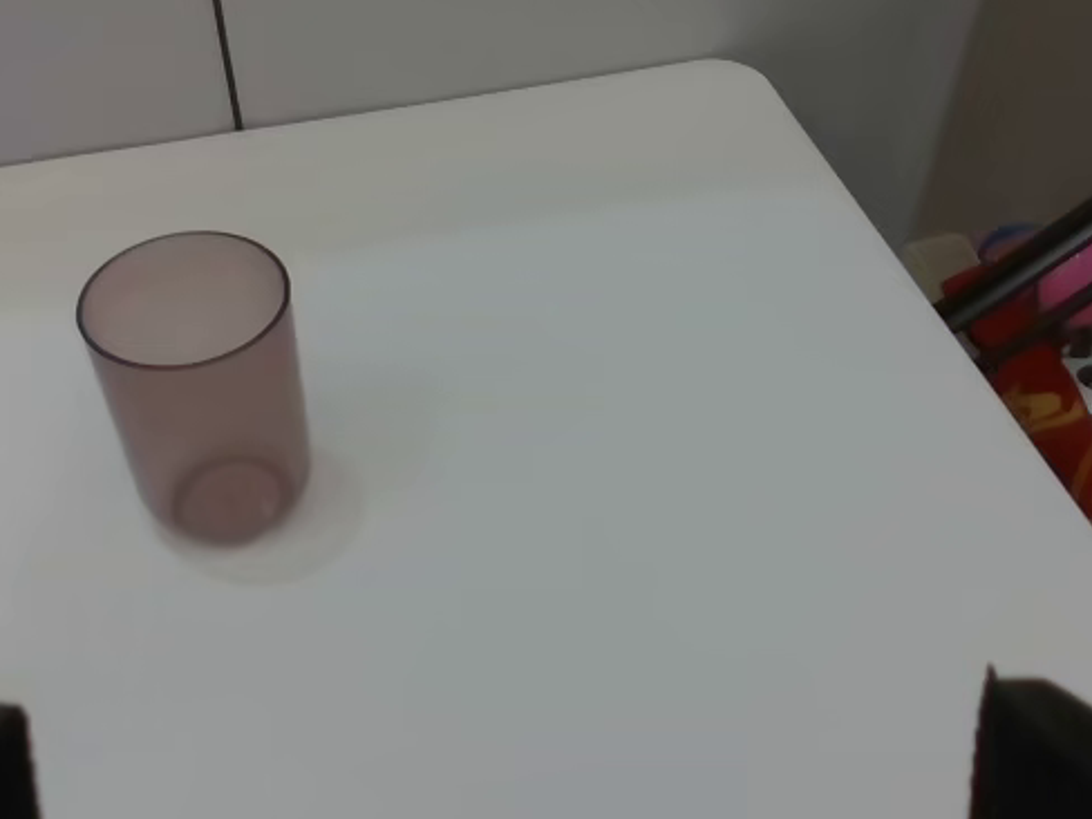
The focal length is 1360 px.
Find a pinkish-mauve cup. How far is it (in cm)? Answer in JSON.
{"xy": [198, 388], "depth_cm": 42.8}
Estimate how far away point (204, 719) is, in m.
0.438
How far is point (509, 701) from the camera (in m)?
0.440
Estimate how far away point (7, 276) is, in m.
0.600
